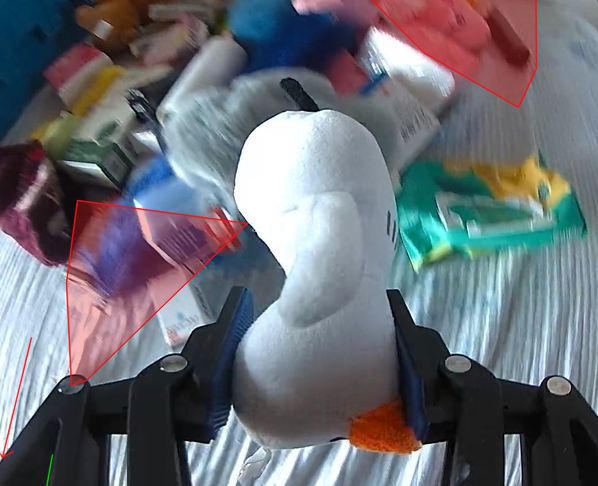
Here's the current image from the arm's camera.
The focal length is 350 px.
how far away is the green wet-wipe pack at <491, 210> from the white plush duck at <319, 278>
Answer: 8.1 inches
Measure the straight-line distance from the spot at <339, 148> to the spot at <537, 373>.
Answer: 9.3 inches
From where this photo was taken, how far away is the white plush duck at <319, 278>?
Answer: 3.8 inches
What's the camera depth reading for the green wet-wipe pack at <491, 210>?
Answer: 9.5 inches
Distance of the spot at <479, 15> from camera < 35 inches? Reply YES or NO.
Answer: YES
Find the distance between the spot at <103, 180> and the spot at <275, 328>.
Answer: 11.1 inches
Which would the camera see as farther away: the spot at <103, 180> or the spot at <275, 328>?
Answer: the spot at <103, 180>
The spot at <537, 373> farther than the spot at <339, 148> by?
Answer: 4.1 inches
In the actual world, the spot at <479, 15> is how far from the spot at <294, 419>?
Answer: 20.3 inches
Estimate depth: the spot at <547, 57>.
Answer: 15.2 inches
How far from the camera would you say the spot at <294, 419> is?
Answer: 3.2 inches
